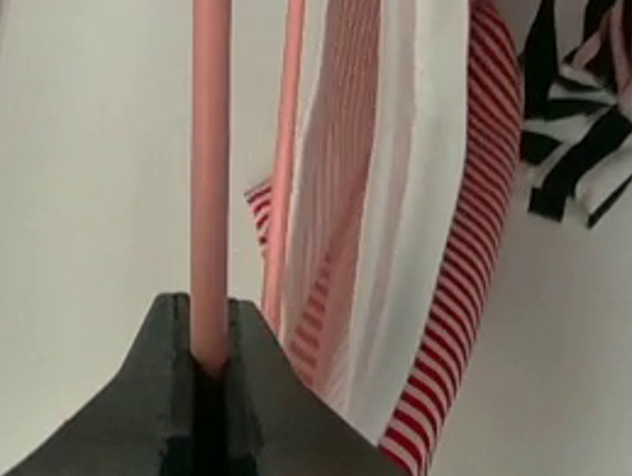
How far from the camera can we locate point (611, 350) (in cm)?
54.3

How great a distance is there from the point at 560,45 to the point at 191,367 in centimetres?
47.5

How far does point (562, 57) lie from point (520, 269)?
0.398 ft

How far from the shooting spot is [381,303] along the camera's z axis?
175 mm

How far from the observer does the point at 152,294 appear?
583 mm

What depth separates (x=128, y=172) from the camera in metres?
0.602

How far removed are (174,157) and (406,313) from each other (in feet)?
1.450

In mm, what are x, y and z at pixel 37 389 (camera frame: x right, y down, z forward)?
(-171, 93, 580)

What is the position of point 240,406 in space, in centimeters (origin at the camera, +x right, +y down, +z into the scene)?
(-0.8, 1.7, 9.7)

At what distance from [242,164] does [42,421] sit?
19.9cm

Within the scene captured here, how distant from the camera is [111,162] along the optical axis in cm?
60.5

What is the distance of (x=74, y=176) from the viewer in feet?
1.988

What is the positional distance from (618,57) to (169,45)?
0.278 metres

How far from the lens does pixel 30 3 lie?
639 millimetres

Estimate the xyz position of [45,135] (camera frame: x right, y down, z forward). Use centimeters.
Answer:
(-17.9, -6.8, 61.5)

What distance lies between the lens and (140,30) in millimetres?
622

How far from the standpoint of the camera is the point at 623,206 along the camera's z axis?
0.559 meters

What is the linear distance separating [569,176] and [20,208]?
1.111 feet
